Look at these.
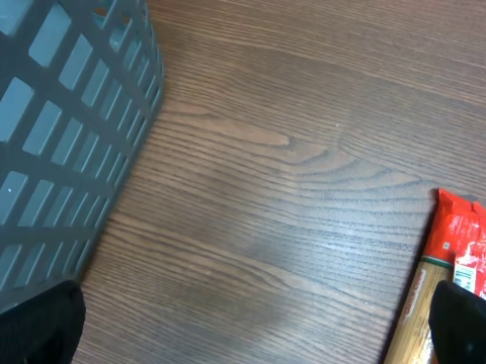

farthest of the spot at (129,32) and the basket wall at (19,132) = the spot at (129,32)
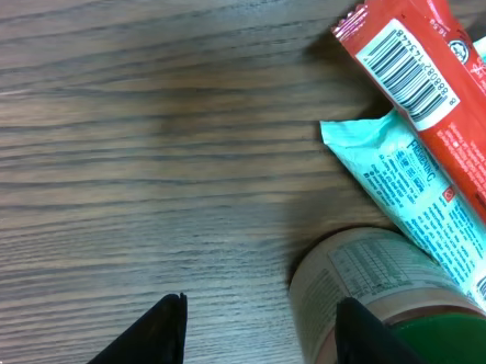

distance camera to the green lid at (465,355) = 8.5 centimeters
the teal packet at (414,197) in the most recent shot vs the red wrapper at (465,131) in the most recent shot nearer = the red wrapper
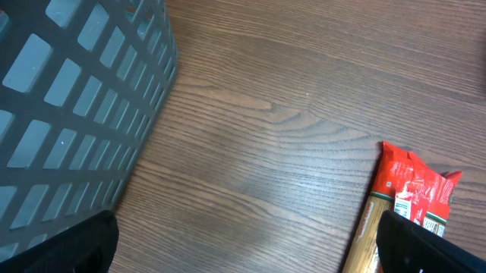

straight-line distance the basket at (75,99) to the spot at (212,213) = 20.0 centimeters
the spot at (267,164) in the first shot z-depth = 31.8 centimeters
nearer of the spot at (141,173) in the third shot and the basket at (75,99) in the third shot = the basket at (75,99) in the third shot
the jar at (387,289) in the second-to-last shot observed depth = 11.2 centimeters
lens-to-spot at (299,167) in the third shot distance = 30.8 centimeters
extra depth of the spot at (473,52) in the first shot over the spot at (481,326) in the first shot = 26.2 centimeters
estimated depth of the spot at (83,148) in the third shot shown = 17.4 centimeters
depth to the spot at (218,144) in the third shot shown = 31.5 centimeters
